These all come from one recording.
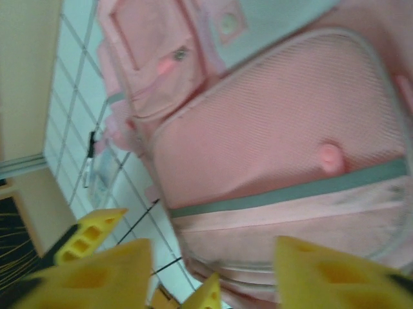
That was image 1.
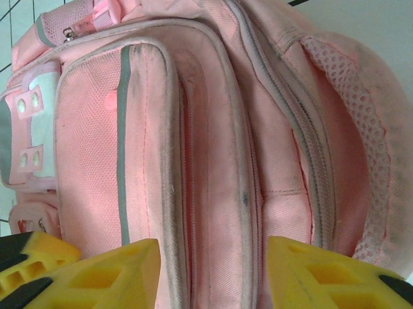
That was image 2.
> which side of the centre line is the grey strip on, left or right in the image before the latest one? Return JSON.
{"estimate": "right"}
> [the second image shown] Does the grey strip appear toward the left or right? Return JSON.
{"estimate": "left"}
